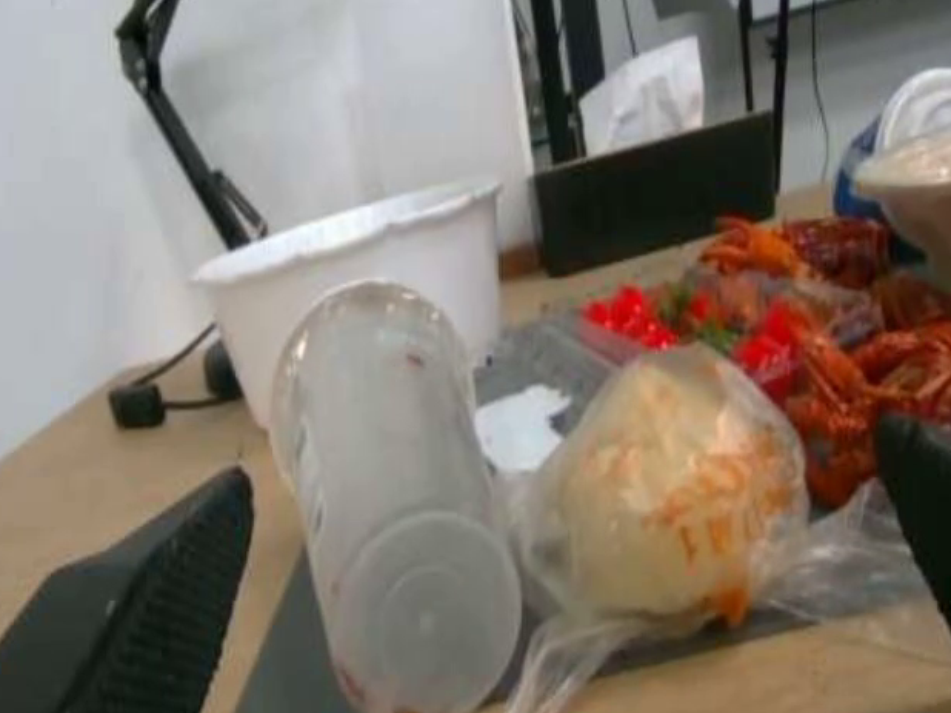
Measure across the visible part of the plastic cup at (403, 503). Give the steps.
True span ≈ 5.9 cm
Edge pixels: (303, 527), (492, 483)
Span in the image = √((492 − 303)² + (527 − 483)²) = 194 px
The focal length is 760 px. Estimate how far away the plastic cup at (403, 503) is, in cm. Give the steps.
Depth = focal length × true span / span in the image = 760 × 5.9 / 194 = 23.1 cm
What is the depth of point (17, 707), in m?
0.072
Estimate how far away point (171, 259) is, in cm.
81.9
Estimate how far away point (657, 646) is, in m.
0.231
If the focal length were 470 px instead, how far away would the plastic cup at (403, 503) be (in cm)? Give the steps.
Depth = focal length × true span / span in the image = 470 × 5.9 / 194 = 14.3 cm
